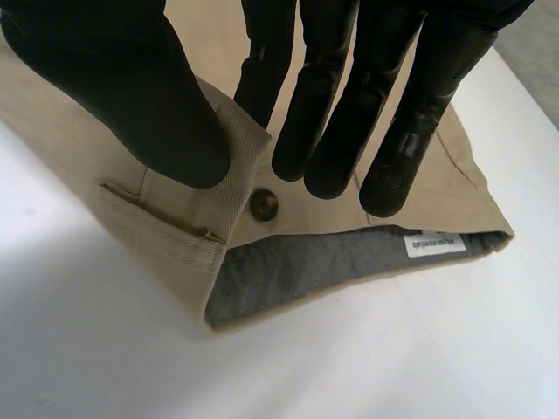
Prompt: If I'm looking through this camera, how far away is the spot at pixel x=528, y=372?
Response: ~275 millimeters

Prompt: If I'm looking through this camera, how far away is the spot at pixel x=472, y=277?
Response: ~287 millimeters

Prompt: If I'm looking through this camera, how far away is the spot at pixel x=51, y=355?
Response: ~154 millimeters

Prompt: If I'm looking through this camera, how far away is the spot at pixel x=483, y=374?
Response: ~254 millimeters

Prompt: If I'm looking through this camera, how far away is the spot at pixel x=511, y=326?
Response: ~286 millimeters

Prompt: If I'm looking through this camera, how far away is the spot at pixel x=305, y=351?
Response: ~204 millimeters

